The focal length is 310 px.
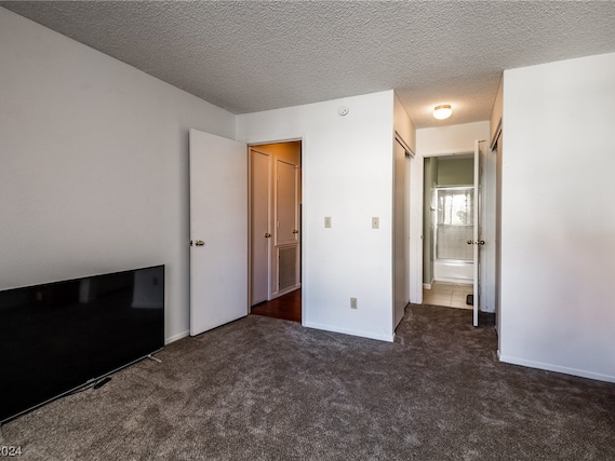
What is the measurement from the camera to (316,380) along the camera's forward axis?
2284mm

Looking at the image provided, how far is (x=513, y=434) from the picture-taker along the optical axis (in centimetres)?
170

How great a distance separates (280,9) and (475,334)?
11.1 ft

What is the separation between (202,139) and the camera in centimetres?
313

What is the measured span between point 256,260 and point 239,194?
1.05 meters

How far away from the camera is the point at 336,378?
7.60ft

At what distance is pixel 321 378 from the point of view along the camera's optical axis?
2.31 metres

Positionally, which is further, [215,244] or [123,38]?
[215,244]

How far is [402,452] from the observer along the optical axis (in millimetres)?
1572

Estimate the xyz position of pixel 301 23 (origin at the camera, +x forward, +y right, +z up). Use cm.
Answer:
(196, -4, 133)

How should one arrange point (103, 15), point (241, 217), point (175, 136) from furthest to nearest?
point (241, 217)
point (175, 136)
point (103, 15)

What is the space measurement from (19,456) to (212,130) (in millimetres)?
2988

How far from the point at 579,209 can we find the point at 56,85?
12.8ft

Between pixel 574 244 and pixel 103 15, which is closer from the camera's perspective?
pixel 103 15

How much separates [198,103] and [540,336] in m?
3.86

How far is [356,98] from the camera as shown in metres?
3.14

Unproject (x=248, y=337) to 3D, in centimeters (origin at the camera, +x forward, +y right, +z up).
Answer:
(310, -60, -109)

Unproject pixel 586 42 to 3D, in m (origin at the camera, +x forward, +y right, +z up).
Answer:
(2.10, 1.94, 1.31)

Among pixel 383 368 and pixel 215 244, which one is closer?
pixel 383 368

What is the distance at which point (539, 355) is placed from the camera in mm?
2467

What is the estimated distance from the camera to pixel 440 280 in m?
6.11

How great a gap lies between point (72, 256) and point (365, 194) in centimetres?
252

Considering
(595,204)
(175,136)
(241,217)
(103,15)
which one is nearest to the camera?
(103,15)
